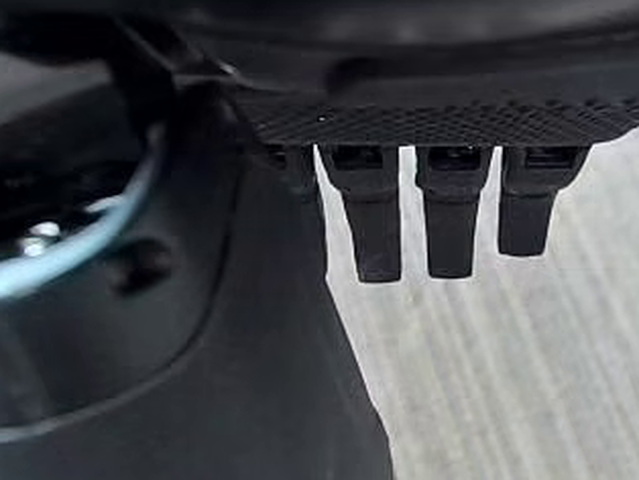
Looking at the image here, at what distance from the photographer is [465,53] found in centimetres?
5.9

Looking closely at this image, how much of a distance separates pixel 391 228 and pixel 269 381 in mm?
83

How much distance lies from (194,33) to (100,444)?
0.123 feet

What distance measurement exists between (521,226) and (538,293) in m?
0.527

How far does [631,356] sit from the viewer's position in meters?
0.618

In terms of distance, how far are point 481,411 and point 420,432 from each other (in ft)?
0.215

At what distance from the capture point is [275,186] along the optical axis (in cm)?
7.0

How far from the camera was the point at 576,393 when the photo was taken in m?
0.617

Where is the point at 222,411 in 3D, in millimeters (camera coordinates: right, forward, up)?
(-9, 65, -17)

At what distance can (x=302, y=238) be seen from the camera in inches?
2.87

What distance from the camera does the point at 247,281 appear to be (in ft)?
0.213

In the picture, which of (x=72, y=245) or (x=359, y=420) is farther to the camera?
(x=359, y=420)

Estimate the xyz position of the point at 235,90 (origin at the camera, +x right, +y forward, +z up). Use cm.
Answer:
(-1.0, 7.4, 1.8)

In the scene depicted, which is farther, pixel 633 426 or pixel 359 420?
pixel 633 426

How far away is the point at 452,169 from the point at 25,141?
90mm

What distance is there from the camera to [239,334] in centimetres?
6.5

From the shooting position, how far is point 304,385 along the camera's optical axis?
7.3cm

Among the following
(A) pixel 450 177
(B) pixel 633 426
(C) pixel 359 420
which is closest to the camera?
(C) pixel 359 420

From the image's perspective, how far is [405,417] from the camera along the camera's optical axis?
0.637m

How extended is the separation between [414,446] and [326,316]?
1.938 ft

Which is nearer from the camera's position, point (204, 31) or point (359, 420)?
point (204, 31)

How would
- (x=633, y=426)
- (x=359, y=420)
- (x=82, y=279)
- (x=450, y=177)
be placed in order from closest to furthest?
1. (x=82, y=279)
2. (x=359, y=420)
3. (x=450, y=177)
4. (x=633, y=426)

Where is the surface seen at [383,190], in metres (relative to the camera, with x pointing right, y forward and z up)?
(0.014, 0.133, 0.011)
